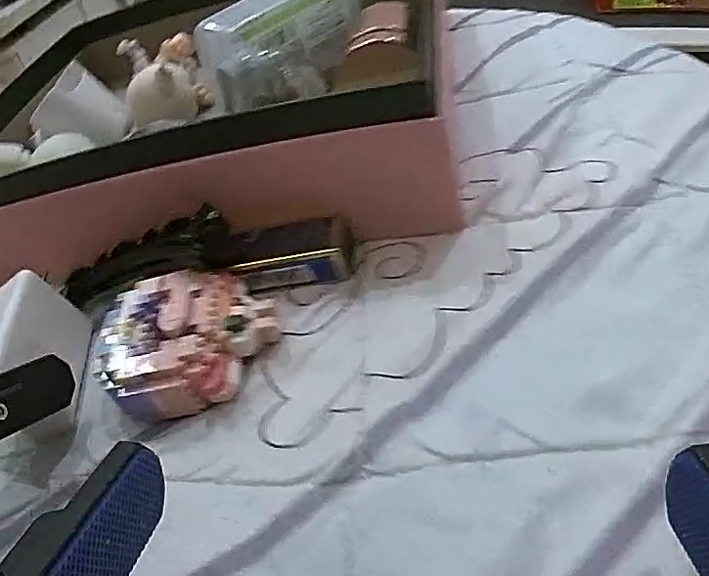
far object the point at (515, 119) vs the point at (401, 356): The point at (515, 119).
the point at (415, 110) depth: 0.185 m.
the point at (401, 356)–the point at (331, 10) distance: 0.207 m.
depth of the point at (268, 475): 0.161 m.
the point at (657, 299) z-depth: 0.167 m.
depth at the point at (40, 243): 0.240 m.
